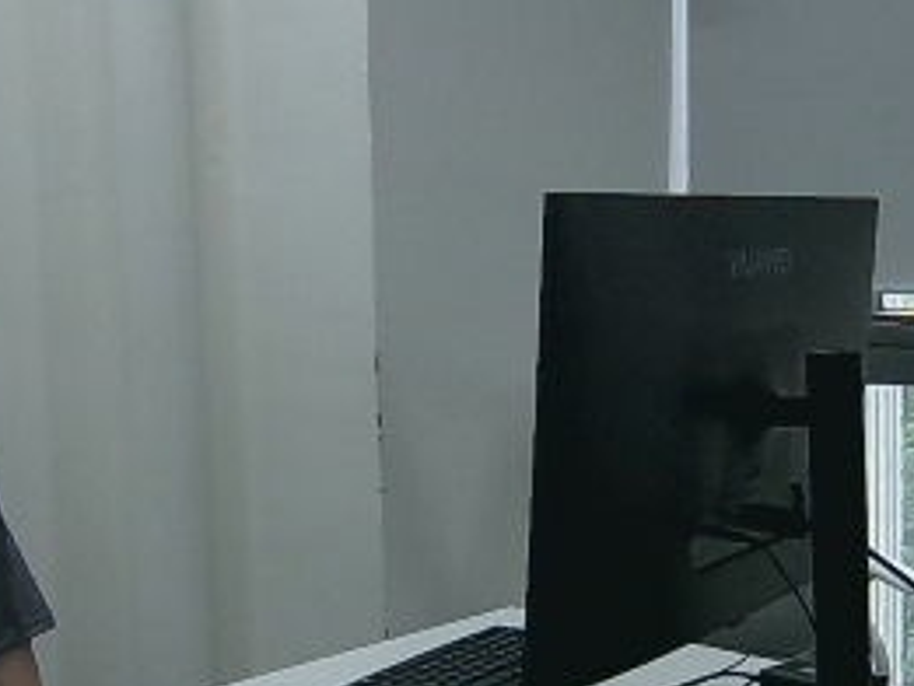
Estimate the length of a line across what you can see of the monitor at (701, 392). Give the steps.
Real size ≈ 31.3 cm
Opposite edges: (697, 640), (705, 199)
Size in the image = √((705 − 697)² + (640 − 199)²) = 441 px
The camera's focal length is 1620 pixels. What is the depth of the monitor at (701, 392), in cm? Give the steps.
Depth = focal length × real size / size in the image = 1620 × 31.3 / 441 = 115.0 cm
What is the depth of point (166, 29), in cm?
248.8
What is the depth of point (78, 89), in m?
2.571
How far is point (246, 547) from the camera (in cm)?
255.2
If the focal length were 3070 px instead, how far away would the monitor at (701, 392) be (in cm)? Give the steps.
Depth = focal length × real size / size in the image = 3070 × 31.3 / 441 = 217.9 cm
